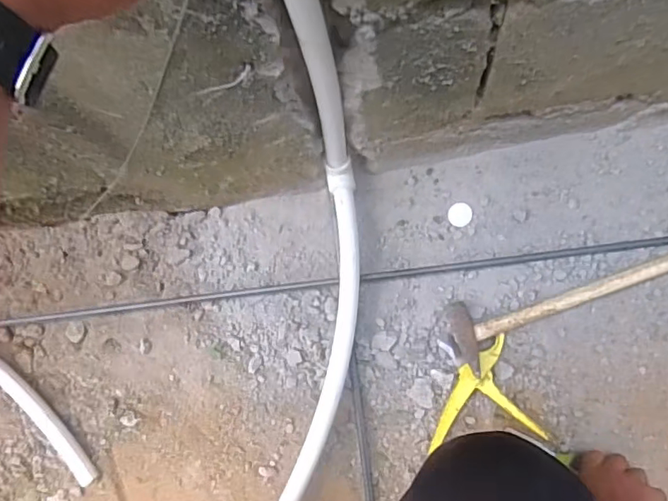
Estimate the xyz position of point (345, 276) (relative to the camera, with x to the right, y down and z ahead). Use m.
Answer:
(0.017, 0.036, 0.688)

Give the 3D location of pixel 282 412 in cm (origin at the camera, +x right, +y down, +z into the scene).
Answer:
(-6.9, 22.6, 72.6)

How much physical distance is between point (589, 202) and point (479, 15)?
0.331 meters

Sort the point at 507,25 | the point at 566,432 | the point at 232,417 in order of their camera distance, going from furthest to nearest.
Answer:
the point at 232,417, the point at 566,432, the point at 507,25

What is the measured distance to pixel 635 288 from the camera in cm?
66.3

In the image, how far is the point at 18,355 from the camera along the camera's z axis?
80.1 centimetres

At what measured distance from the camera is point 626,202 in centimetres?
67.5

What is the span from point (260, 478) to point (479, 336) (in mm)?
353

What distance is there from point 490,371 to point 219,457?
1.270ft

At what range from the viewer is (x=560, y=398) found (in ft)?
2.153

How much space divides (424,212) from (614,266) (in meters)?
0.251

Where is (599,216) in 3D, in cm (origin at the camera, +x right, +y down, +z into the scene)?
(33.7, -3.9, 67.7)

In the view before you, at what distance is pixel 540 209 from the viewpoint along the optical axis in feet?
2.282

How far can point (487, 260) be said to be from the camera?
2.305 ft

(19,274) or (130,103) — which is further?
(19,274)

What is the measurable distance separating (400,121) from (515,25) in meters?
0.168

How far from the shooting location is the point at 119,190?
2.341ft

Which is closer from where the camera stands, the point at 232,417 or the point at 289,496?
the point at 289,496

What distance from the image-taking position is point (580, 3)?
447 mm

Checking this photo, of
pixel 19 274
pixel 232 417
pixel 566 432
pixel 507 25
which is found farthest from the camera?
pixel 19 274

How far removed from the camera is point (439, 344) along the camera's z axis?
693mm

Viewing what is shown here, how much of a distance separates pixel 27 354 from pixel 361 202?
1.759 ft

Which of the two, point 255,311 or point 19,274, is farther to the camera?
point 19,274
